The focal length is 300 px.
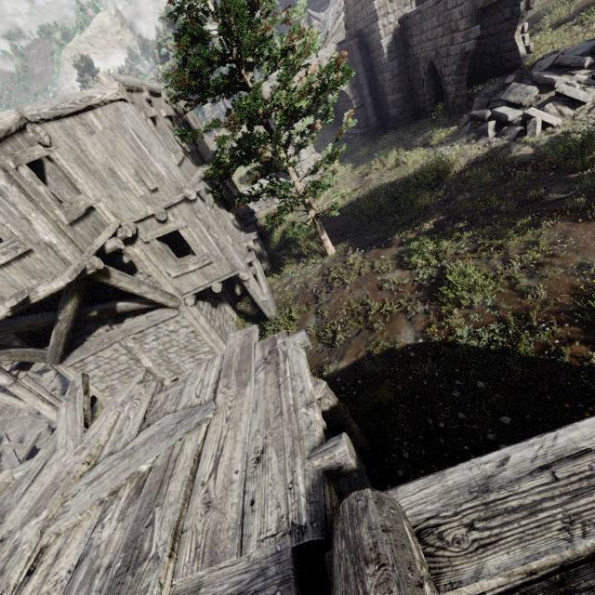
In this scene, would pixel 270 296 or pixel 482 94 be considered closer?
pixel 270 296

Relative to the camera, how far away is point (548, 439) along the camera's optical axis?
1730 mm

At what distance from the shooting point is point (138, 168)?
25.3 ft

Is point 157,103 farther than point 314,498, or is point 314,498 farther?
point 157,103

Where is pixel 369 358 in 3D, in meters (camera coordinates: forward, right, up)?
(7.59, 1.84, -1.55)

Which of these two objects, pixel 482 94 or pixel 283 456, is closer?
pixel 283 456

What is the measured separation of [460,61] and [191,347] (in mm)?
17300

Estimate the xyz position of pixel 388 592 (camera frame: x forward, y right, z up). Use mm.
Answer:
(1166, 355, -1157)

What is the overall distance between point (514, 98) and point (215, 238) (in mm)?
12906

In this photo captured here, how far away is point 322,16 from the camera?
92.5 ft

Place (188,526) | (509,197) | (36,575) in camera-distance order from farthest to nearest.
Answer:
(509,197) → (36,575) → (188,526)

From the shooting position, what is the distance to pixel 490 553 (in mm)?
1361

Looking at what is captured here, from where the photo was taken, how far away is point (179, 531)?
7.23 feet

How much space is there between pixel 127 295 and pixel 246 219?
6.46 metres

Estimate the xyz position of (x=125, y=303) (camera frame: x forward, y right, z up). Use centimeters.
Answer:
(884, -510, -18)

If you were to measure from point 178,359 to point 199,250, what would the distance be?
14.1 feet

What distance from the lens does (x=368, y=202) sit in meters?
13.0

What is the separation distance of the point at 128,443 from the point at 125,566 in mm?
1571

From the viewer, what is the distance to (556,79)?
420 inches

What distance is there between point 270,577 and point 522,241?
875 cm

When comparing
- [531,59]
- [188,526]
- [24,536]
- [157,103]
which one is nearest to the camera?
[188,526]

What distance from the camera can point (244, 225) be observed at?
519 inches

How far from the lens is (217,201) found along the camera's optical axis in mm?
10883
